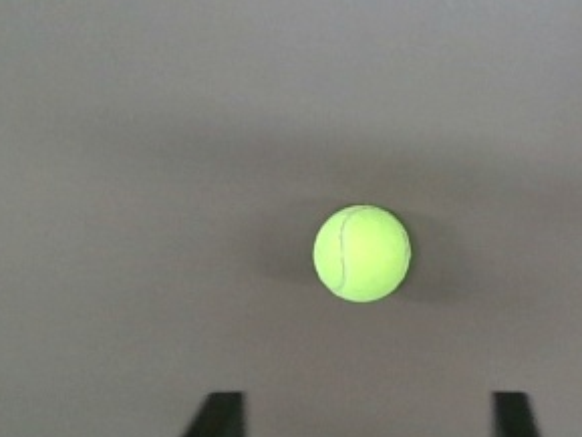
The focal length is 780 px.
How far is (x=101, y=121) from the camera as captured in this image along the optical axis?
609 mm

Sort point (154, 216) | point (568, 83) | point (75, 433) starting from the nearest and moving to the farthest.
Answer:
point (568, 83) → point (154, 216) → point (75, 433)

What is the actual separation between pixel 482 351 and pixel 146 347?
26.6 centimetres

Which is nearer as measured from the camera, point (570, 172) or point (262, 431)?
point (570, 172)

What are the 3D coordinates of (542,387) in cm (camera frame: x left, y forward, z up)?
(-19.9, 60.8, -13.3)

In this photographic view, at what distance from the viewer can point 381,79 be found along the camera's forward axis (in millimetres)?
566

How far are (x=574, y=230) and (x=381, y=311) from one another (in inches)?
6.36

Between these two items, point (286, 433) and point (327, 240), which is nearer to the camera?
point (327, 240)

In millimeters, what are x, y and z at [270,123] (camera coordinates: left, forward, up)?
(14, 590, 72)

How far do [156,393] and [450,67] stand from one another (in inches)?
13.83

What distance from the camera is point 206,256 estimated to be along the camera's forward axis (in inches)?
24.71

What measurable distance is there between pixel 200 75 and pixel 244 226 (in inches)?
4.70

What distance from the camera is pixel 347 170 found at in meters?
0.59

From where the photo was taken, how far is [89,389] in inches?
26.59

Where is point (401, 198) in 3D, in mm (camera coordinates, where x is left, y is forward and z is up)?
(-84, 585, 16)

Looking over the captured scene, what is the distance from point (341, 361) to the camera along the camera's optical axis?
635 millimetres

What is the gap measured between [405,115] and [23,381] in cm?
37.6

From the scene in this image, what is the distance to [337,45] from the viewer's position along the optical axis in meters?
0.56

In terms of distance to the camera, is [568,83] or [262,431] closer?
[568,83]

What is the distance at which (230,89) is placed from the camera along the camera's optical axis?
58.7 centimetres

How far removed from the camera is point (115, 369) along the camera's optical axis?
2.190 feet

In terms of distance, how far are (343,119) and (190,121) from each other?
0.377 ft

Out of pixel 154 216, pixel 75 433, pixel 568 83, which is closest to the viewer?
pixel 568 83
